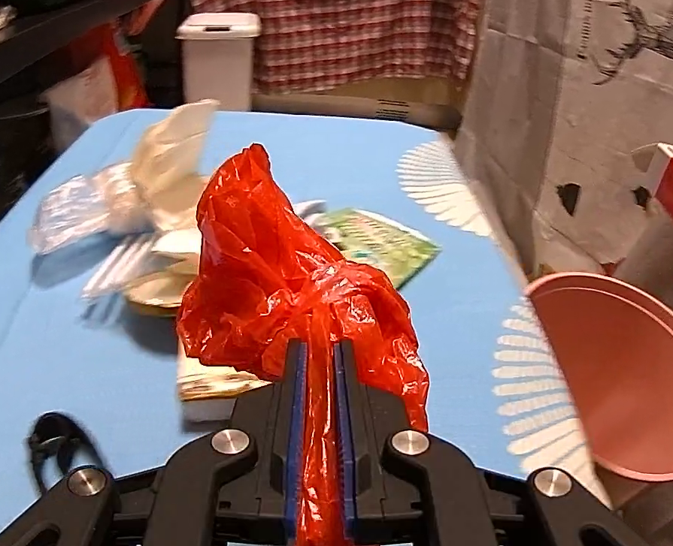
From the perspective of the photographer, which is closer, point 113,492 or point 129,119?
point 113,492

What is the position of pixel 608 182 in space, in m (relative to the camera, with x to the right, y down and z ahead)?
(0.417, -0.129, 0.610)

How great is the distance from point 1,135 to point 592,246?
0.91 m

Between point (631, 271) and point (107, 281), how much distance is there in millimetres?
564

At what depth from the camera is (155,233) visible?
33.8 cm

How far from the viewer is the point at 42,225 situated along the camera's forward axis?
0.29 m

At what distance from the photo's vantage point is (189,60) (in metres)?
0.98

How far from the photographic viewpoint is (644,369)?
1.429 ft

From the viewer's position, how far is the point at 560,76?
676mm

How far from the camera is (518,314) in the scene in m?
0.34

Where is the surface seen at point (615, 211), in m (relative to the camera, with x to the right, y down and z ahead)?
(0.425, -0.085, 0.608)

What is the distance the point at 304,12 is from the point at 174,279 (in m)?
1.10

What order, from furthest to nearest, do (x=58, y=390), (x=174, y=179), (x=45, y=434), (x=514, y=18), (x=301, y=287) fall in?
(x=514, y=18)
(x=174, y=179)
(x=58, y=390)
(x=45, y=434)
(x=301, y=287)

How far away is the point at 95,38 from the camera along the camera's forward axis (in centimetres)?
70.6

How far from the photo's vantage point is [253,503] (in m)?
0.07

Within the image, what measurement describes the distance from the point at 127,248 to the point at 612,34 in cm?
67.7

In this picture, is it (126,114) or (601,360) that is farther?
(126,114)

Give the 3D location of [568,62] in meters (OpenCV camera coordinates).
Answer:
(0.389, -0.339, 0.638)

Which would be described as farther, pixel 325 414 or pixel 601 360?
pixel 601 360

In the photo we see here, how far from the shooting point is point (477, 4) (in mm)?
1090

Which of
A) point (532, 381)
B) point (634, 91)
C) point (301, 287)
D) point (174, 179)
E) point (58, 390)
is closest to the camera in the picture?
point (301, 287)

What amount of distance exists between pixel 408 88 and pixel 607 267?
0.90m

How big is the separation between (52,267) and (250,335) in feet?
0.86
